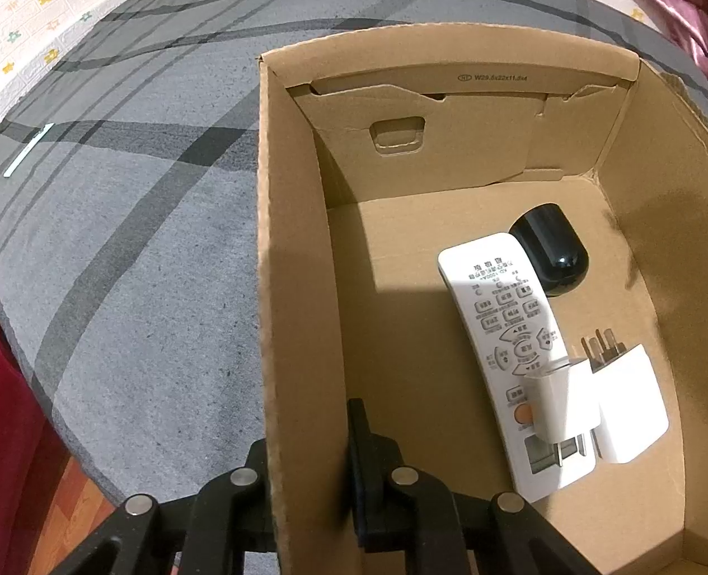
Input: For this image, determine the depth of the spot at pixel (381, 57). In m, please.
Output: ~0.131 meters
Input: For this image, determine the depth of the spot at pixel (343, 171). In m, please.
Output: ~0.196 meters
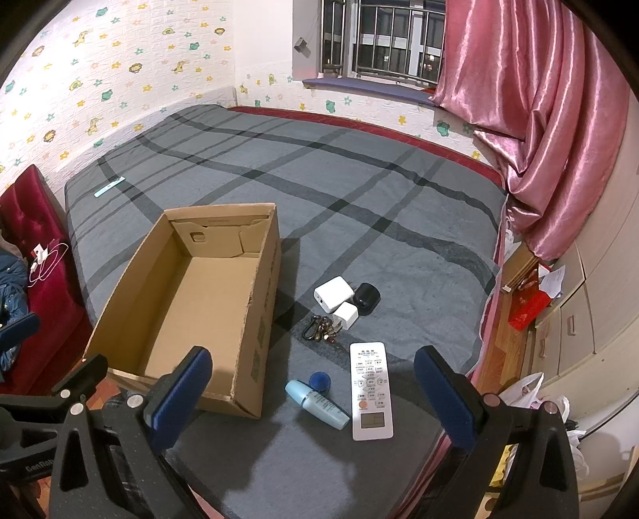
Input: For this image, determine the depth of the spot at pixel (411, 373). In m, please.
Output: ~0.294 meters
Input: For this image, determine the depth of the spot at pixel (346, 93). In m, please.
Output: ~1.144 meters
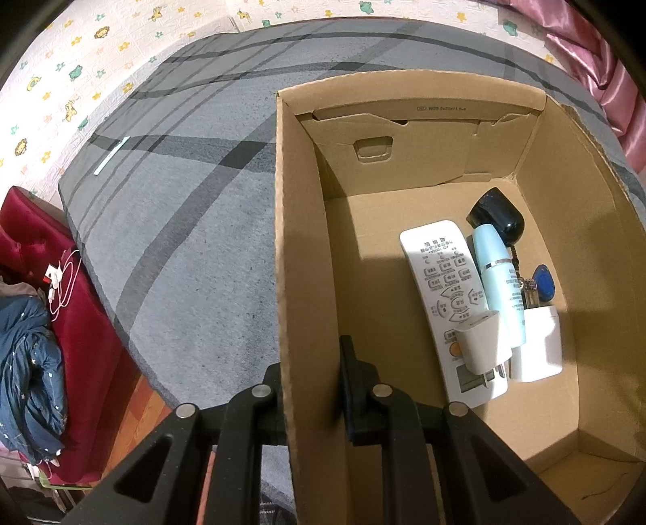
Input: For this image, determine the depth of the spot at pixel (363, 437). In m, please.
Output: ~0.068 meters
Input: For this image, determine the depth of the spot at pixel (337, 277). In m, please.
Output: ~0.193 meters
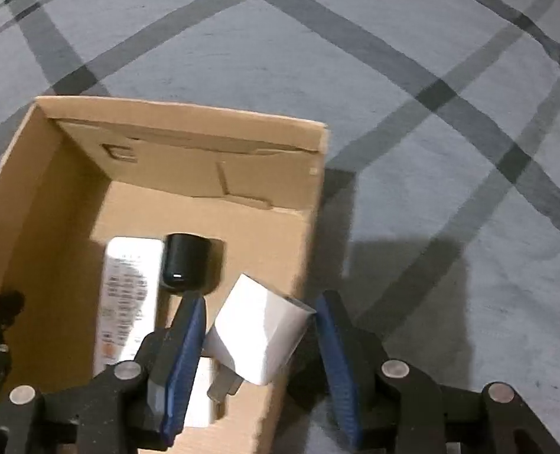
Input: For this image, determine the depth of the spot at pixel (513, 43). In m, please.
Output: ~0.408 meters
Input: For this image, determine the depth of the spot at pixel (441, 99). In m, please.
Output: ~0.361 meters
